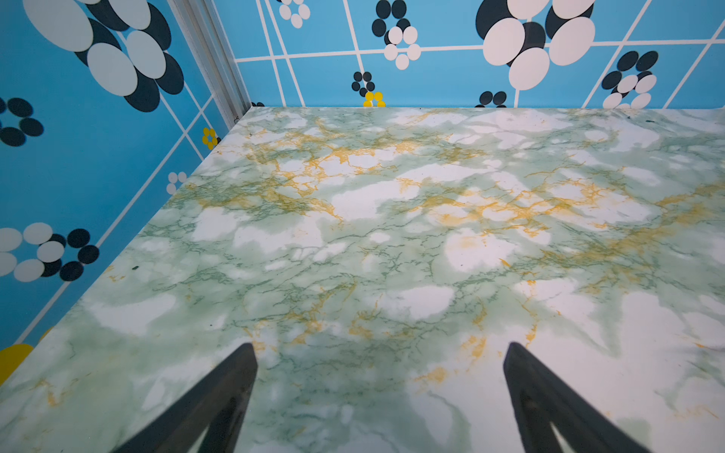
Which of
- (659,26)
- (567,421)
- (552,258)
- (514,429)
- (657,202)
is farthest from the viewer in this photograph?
(659,26)

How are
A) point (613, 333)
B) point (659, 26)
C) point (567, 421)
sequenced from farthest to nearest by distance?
point (659, 26) > point (613, 333) > point (567, 421)

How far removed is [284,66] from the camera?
0.403m

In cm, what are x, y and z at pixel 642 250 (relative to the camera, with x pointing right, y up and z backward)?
(22.2, -2.9, -21.0)

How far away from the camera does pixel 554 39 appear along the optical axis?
35.0 centimetres

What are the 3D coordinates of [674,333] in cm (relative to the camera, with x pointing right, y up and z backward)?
(19.9, -7.5, -16.8)

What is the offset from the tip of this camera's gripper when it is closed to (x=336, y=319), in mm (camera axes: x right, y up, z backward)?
(-27, -21, -88)

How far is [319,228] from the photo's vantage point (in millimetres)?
239

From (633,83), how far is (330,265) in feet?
1.643

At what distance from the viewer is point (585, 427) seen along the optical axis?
0.060 meters

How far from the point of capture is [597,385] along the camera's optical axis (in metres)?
0.151

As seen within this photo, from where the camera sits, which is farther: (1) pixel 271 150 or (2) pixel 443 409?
(1) pixel 271 150

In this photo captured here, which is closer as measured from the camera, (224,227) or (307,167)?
(224,227)

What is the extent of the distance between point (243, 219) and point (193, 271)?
60 millimetres

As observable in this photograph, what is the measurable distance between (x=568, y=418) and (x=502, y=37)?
0.423 meters

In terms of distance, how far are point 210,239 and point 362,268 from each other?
0.147 meters

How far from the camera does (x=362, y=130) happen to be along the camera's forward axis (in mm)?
351

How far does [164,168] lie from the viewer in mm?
330

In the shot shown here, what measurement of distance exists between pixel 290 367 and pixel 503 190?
0.241 meters

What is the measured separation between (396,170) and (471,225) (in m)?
0.103

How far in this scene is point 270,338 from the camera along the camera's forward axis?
0.177m

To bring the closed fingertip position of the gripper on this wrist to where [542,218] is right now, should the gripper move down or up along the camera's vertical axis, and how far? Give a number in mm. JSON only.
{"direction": "up", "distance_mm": 47}

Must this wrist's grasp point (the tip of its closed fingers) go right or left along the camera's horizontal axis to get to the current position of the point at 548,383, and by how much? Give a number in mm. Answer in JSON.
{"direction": "right", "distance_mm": 50}

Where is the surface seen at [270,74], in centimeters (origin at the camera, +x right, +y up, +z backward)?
(-16.8, 21.3, -41.4)

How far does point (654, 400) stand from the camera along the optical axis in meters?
0.146

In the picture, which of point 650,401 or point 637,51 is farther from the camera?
point 637,51

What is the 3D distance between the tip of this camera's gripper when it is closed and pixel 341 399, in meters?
0.081
